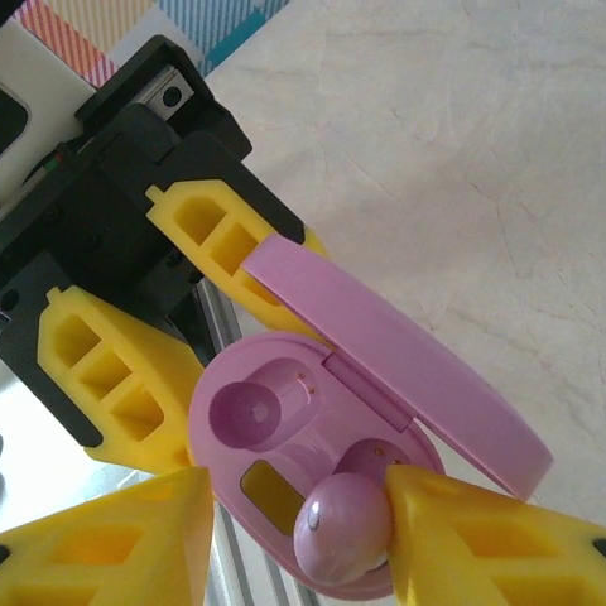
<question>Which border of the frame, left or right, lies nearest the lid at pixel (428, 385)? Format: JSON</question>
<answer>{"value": "right"}</answer>
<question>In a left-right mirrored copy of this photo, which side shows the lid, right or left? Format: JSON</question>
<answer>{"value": "left"}</answer>
